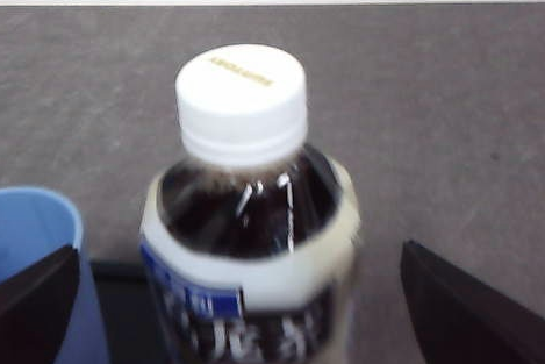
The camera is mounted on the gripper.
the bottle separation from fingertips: 0.3 in
